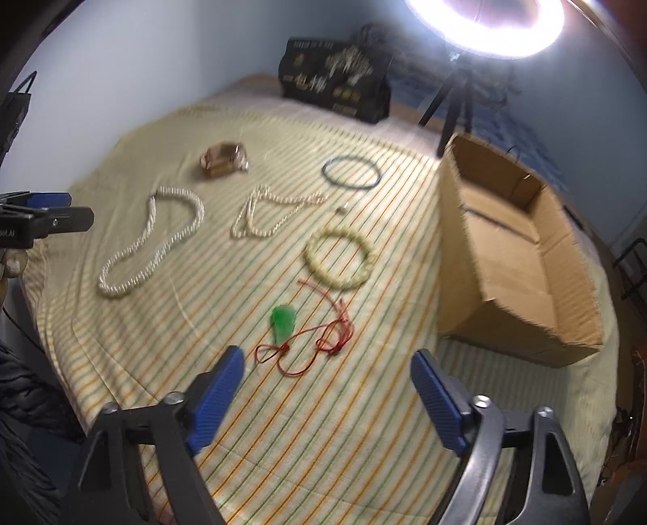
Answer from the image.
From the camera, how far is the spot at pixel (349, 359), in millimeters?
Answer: 163 mm.
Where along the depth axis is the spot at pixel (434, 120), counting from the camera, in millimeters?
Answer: 441 mm.
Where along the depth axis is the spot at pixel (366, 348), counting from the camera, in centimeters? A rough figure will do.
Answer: 17 cm.
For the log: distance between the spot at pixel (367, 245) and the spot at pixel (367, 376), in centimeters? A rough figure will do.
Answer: 11 cm.
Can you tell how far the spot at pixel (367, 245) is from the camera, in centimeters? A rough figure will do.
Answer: 21 cm.
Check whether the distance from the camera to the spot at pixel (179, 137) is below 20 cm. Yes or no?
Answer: No.
